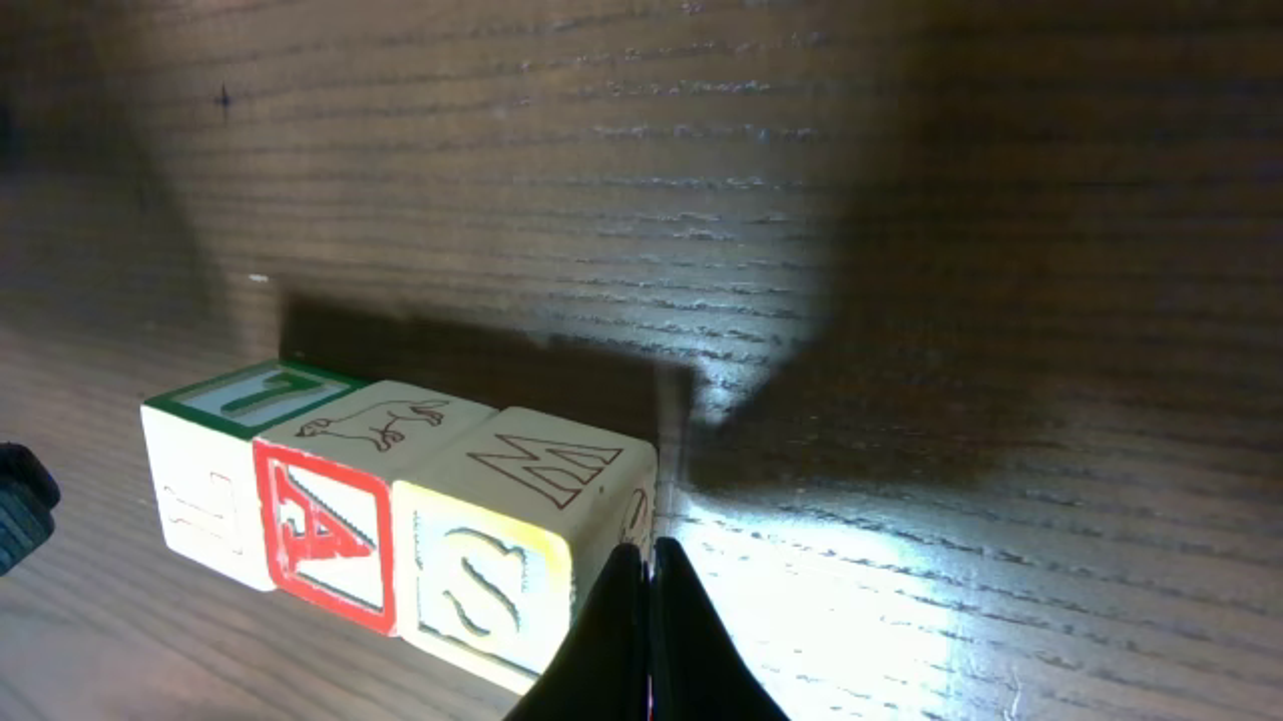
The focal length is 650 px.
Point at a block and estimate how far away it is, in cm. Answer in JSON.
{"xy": [518, 507], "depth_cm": 8.5}
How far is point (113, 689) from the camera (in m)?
0.224
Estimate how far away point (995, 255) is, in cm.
8.2
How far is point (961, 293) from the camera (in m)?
0.084
